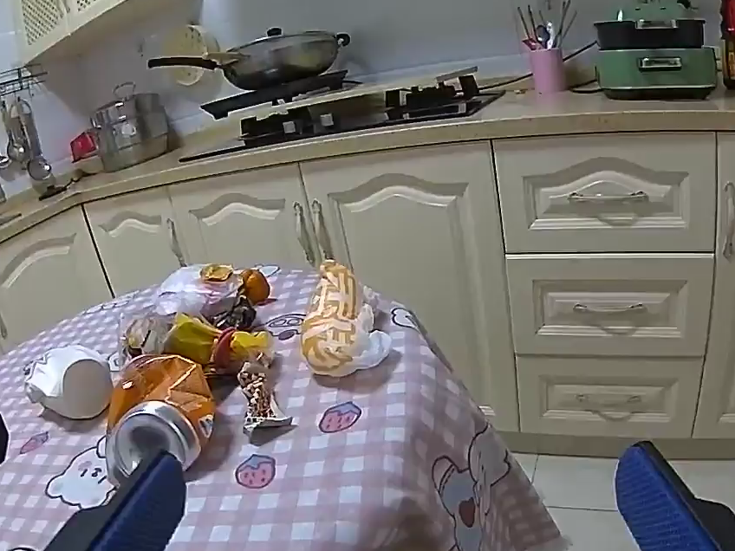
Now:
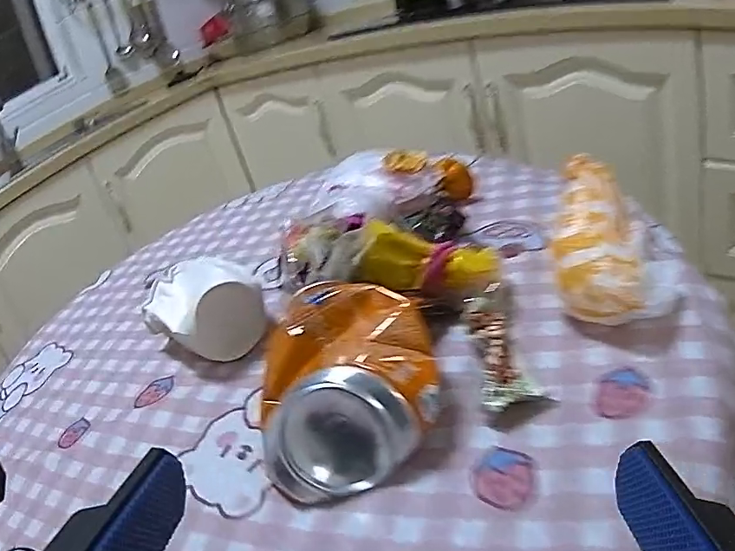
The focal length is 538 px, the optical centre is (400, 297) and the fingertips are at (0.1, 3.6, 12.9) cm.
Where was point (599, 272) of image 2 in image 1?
[325, 339]
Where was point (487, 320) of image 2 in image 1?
[253, 377]
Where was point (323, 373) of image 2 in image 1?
[141, 407]
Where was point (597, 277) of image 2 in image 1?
[324, 343]
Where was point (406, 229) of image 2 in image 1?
[212, 322]
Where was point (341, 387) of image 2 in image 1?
[151, 414]
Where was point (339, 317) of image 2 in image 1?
[153, 376]
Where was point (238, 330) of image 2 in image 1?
[93, 395]
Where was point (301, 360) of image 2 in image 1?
[130, 405]
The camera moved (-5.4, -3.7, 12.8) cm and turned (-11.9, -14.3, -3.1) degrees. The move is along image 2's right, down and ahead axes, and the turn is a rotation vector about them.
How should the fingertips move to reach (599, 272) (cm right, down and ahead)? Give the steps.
Match in image 1: (325, 339)
Lens distortion: too large to triangulate
Estimated depth ≈ 24.5 cm
Right of the camera ≈ 9.5 cm
Down from the camera ≈ -1.2 cm
Offset = (right, down, depth) - fingertips = (9.5, -1.2, 24.5) - (0.1, 3.6, 12.9) = (9.4, -4.8, 11.6) cm
Is that point where the fingertips would close? no
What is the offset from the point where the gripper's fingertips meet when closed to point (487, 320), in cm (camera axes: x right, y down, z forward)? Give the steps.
Match in image 1: (253, 377)
Lens distortion: too large to triangulate
Estimated depth ≈ 26.5 cm
Right of the camera = (x - centre x) · depth / focal length = (487 - 400) · 26.5 / 538 = 4.3 cm
Down from the camera = (y - centre y) · depth / focal length = (320 - 297) · 26.5 / 538 = 1.1 cm
Offset = (right, down, depth) - fingertips = (4.3, 1.1, 26.5) - (0.1, 3.6, 12.9) = (4.2, -2.5, 13.6) cm
Is that point where the fingertips would close? no
